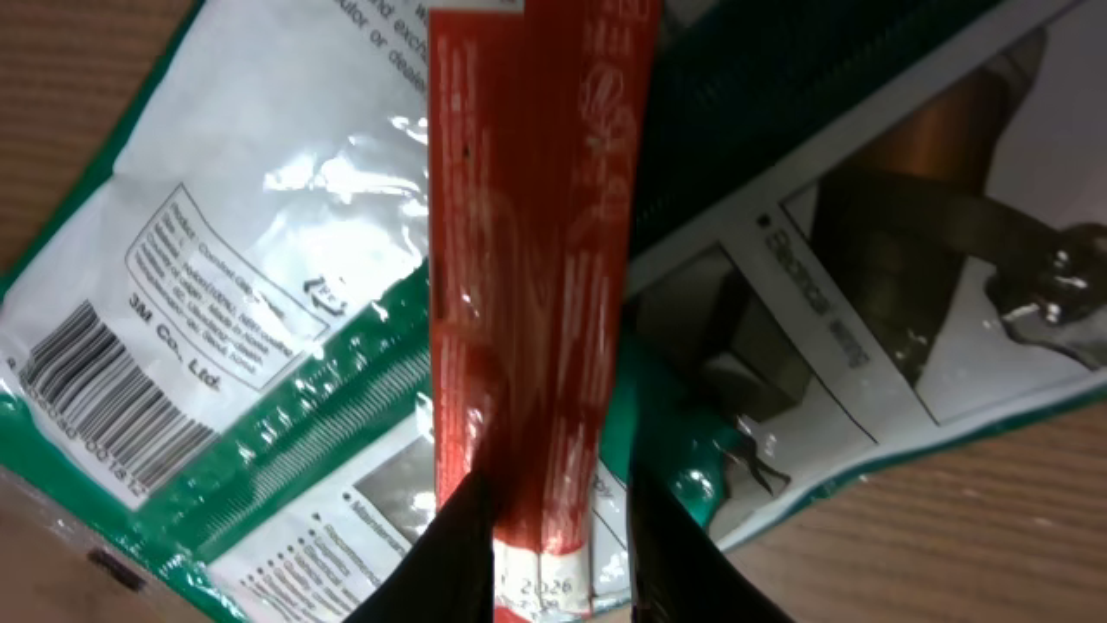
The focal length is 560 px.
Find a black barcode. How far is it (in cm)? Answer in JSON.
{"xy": [82, 378], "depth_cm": 11.8}
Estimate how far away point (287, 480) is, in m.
0.118
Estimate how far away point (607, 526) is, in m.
0.106
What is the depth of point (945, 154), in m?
0.076
